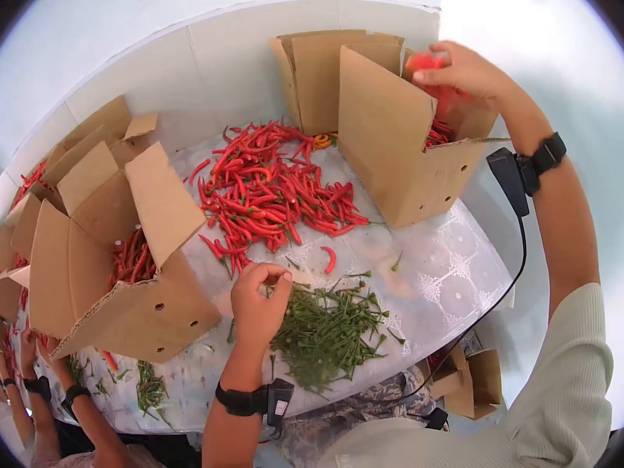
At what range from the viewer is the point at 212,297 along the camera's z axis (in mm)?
378

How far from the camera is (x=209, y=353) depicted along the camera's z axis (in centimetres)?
32.5

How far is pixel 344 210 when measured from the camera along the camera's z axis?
17.39 inches

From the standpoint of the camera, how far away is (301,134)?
567 millimetres

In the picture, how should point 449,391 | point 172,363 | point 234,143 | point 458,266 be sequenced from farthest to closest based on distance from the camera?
point 449,391, point 234,143, point 458,266, point 172,363

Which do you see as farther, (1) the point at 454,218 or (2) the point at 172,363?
(1) the point at 454,218

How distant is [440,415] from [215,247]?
55.5cm

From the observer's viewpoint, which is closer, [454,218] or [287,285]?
[287,285]

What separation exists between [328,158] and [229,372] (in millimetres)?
478

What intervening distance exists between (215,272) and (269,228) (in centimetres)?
12.7

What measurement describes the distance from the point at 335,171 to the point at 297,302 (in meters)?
0.298

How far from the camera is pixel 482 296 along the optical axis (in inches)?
13.76

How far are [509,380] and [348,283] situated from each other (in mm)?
1150

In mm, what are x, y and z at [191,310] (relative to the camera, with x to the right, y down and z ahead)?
(-170, 107, 294)

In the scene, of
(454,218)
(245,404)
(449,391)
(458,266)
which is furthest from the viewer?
(449,391)

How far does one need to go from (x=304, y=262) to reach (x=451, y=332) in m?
0.286

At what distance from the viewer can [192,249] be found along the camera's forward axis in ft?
1.418

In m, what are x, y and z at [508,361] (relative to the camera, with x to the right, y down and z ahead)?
(0.921, 0.586, 0.710)

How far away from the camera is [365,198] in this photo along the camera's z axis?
1.551 feet

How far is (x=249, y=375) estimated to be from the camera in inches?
9.80

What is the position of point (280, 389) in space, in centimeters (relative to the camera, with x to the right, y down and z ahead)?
(-3.9, 19.7, 25.6)

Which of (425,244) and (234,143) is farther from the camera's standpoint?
(234,143)

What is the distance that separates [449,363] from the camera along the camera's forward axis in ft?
2.443
